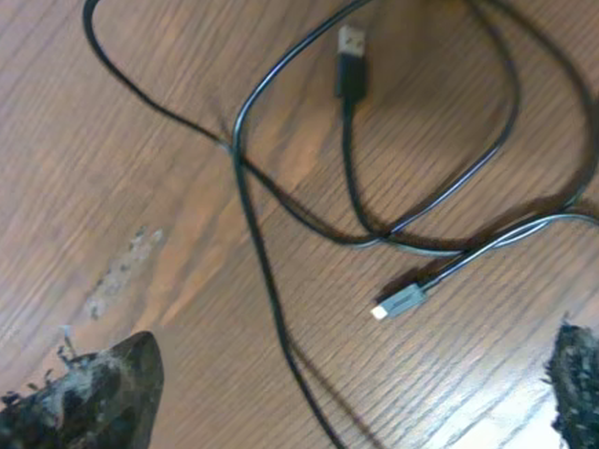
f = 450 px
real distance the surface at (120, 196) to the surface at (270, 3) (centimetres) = 15
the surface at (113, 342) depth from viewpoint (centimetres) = 30
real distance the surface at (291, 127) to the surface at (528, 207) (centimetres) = 12
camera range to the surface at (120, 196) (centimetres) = 29
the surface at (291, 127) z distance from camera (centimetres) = 24
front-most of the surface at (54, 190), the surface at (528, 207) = surface at (528, 207)
